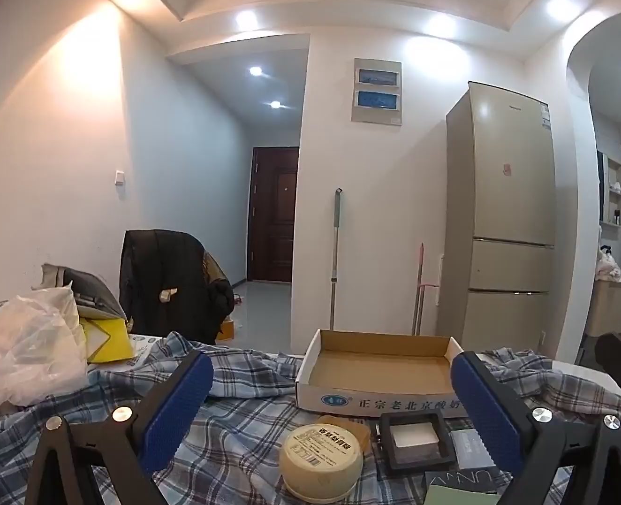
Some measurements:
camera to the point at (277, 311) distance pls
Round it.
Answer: approximately 3.1 m
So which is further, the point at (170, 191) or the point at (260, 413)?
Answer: the point at (170, 191)
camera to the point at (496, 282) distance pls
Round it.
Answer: approximately 1.2 m
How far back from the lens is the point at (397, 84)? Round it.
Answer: approximately 1.6 m
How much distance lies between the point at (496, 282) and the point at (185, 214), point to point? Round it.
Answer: approximately 2.7 m
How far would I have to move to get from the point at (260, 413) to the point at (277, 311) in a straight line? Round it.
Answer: approximately 2.8 m
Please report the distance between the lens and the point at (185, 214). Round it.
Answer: approximately 2.7 m
